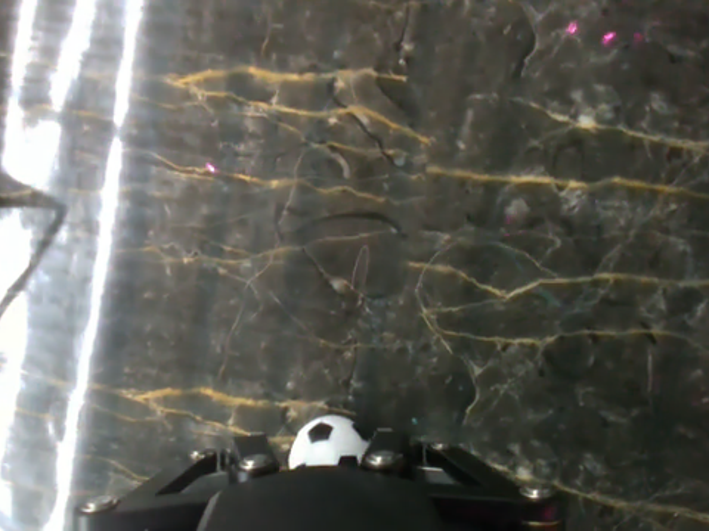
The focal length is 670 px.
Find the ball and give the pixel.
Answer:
(330, 440)

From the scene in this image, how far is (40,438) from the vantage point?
1.059 ft

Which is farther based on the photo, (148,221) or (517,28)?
(148,221)

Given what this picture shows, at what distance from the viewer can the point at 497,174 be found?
279mm

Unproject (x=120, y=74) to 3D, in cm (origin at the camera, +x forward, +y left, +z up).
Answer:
(30.4, 10.8, 8.8)

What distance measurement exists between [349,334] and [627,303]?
11.5 cm

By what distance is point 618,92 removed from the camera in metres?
0.269

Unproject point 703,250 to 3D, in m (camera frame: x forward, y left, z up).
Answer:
(0.268, -0.137, 0.006)

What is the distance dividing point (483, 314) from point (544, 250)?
0.120 ft

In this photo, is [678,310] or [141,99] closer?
[678,310]

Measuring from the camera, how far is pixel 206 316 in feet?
1.000

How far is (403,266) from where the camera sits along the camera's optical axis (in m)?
0.288

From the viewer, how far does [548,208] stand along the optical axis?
27.7cm

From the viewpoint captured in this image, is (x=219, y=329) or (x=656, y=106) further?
(x=219, y=329)

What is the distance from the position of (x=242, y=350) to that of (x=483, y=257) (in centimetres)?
11.5

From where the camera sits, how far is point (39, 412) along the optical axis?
32.2 cm

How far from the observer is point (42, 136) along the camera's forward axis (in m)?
0.313

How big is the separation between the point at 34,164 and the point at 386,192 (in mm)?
169
